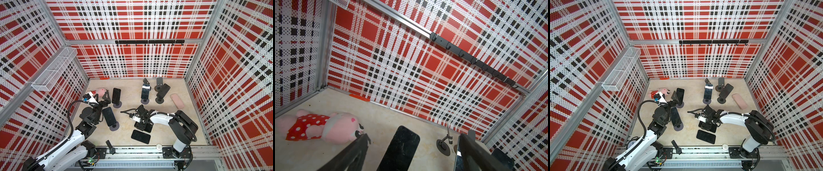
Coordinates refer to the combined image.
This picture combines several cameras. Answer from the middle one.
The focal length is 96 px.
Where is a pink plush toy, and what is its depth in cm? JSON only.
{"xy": [334, 130], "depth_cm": 28.2}
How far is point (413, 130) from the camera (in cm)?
53.1
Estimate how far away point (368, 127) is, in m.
0.427
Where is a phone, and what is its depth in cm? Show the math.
Position in the image: (402, 148)
Opposite edges: (388, 147), (412, 159)
Span in the image = √((412 − 388)² + (159 − 147)²) = 27 px
Actual span ≈ 7.2 cm
Depth = focal length × actual span ÷ span in the image = 96 × 7.2 ÷ 27 = 25.6 cm
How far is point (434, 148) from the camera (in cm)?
49.0
